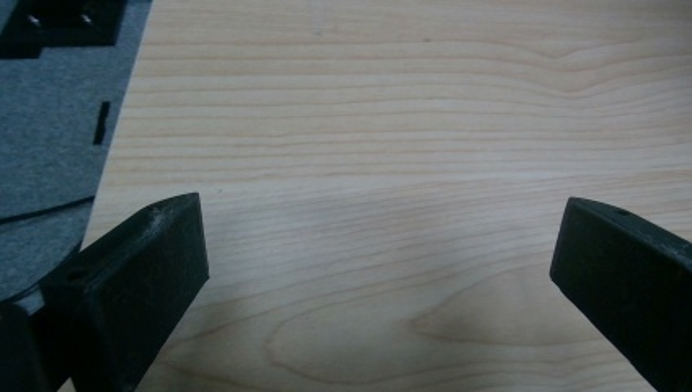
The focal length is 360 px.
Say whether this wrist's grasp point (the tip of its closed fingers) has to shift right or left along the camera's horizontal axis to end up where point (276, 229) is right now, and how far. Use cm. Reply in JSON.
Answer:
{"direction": "left", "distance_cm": 3.3}

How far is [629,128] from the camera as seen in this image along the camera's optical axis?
16.0 cm

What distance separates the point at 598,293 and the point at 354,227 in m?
0.070

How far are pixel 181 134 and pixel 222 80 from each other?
3.3 cm

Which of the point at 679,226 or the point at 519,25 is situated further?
the point at 519,25

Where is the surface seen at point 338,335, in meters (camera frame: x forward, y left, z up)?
(0.104, 0.002, -0.041)

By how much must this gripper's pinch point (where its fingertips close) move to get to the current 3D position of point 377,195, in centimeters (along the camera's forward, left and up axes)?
(1.7, -0.2, 0.8)

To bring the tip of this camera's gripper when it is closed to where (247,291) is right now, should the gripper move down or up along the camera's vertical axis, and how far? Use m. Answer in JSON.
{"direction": "down", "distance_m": 0.022}

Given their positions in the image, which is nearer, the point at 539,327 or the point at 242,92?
the point at 539,327

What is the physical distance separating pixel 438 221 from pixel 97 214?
11.6 centimetres

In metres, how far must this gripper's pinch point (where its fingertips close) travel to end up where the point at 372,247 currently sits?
0.012

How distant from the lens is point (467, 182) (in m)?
0.137

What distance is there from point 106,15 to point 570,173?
4.436 feet

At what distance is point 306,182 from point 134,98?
3.18 inches

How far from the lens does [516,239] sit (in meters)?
0.126

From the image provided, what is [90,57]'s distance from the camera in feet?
3.214

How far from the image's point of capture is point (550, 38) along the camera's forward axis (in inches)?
7.49

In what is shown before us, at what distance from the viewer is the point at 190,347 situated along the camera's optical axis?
0.099 meters

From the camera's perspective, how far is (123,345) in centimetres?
6.1

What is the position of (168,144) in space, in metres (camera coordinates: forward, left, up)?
(0.134, 0.067, 0.020)

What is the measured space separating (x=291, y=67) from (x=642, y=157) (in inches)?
6.24

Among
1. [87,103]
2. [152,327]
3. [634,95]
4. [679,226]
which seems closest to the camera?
[152,327]

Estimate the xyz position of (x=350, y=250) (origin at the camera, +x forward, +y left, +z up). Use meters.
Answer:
(0.119, -0.001, -0.018)

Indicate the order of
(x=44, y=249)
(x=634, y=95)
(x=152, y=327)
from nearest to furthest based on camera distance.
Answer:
(x=152, y=327) → (x=634, y=95) → (x=44, y=249)

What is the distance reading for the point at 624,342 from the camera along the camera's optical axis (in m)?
0.072

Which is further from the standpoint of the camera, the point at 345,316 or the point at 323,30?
the point at 323,30

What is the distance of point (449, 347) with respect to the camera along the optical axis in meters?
0.105
